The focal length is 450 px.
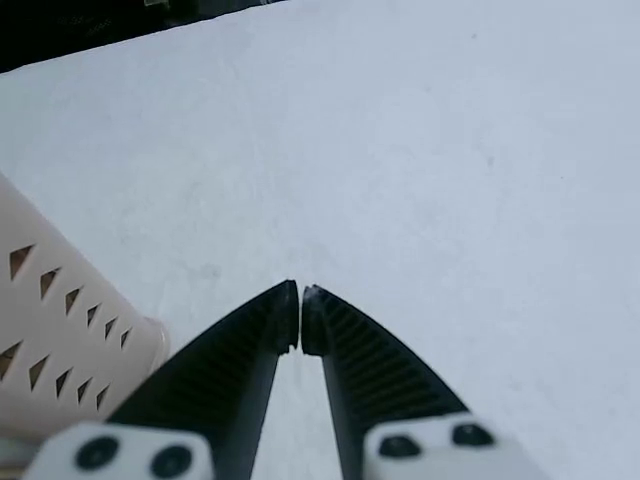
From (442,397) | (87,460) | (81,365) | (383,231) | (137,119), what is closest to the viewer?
(87,460)

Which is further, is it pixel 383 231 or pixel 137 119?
pixel 137 119

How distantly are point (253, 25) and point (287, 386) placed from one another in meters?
0.299

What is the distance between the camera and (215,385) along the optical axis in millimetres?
93

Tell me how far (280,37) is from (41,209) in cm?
22.6

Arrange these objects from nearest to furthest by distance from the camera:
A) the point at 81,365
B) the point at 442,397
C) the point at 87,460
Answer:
the point at 87,460, the point at 442,397, the point at 81,365

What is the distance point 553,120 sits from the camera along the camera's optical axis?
1.046 feet

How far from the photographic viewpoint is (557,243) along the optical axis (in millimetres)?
273

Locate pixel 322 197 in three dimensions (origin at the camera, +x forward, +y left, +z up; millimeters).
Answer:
(300, -5, 24)

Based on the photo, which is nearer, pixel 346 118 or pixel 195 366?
pixel 195 366

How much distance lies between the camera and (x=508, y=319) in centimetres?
25.2

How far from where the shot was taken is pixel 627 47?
1.145 feet

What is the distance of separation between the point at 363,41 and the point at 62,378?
1.052ft

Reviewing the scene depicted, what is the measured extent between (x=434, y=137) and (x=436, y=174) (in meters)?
0.032

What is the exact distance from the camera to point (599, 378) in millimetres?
234

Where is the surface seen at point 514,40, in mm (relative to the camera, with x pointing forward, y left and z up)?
(360, -158, 152)

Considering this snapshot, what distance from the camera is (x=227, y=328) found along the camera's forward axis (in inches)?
4.54

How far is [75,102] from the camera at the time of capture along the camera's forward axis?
357 millimetres

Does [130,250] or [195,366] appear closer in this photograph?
[195,366]

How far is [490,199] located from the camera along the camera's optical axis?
0.291 meters

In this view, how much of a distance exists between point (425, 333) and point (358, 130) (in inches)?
6.00

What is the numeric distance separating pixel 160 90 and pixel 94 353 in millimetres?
238

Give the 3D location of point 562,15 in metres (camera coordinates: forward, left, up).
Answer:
(0.370, -0.202, 0.178)
